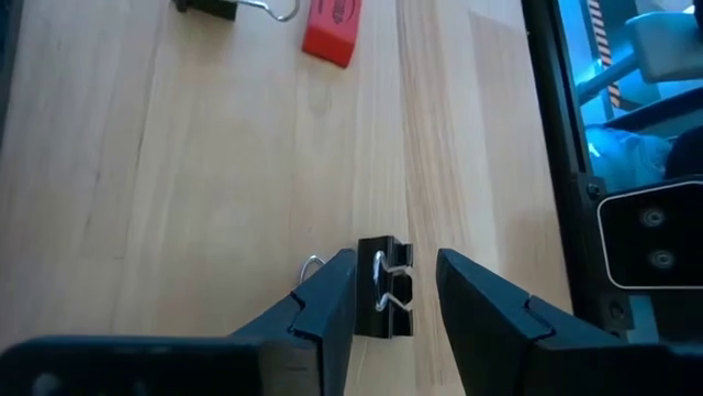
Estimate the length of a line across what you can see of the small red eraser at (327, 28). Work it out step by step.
Real span ≈ 2.1 cm
Edge pixels: (306, 24), (356, 34)
Span in the image = √((356 − 306)² + (34 − 24)²) = 51 px
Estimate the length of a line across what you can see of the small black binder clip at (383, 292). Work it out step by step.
Real span ≈ 3.3 cm
Edge pixels: (383, 237), (383, 338)
Span in the image = 338 − 237 = 101 px
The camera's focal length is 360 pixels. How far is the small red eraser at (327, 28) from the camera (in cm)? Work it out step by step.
Depth = focal length × real span / span in the image = 360 × 2.1 / 51 = 14.8 cm
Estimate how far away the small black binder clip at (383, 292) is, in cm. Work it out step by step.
Depth = focal length × real span / span in the image = 360 × 3.3 / 101 = 11.8 cm
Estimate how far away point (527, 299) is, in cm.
7.2
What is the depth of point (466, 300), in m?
0.074
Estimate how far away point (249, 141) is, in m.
0.125
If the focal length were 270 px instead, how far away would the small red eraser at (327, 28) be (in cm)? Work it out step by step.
Depth = focal length × real span / span in the image = 270 × 2.1 / 51 = 11.1 cm
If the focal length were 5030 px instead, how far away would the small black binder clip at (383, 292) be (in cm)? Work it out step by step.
Depth = focal length × real span / span in the image = 5030 × 3.3 / 101 = 164.3 cm
